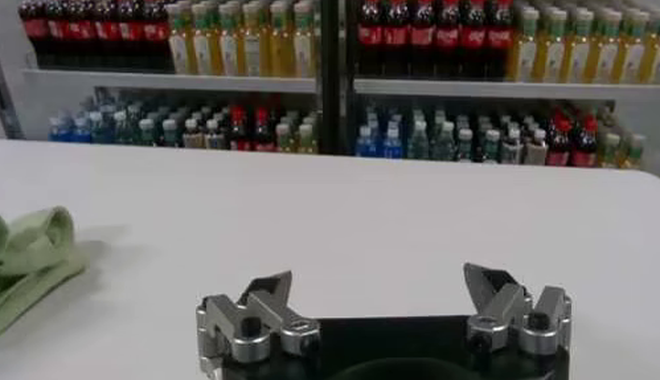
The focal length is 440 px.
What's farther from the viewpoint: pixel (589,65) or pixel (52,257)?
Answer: pixel (589,65)
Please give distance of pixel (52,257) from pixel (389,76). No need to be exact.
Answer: approx. 1.01 m
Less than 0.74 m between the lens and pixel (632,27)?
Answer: no
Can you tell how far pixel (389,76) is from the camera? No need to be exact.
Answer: approx. 1.23 m
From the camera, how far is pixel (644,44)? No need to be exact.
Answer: approx. 1.10 m
